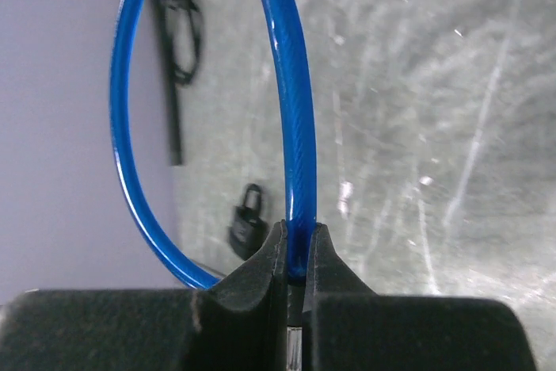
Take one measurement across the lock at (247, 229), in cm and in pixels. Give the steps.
Real size ~ 8.8 cm
Endpoints: (240, 257), (260, 187)
Apparent size = sqrt((260 - 240)**2 + (257 - 187)**2) = 73 px
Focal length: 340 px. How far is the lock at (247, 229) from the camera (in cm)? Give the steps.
Distance = focal length * real size / apparent size = 340 * 8.8 / 73 = 41.0 cm
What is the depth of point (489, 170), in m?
0.20
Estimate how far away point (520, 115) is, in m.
0.18
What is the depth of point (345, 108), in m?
0.29
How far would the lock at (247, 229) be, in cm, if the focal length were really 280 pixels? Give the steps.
Distance = focal length * real size / apparent size = 280 * 8.8 / 73 = 33.8 cm
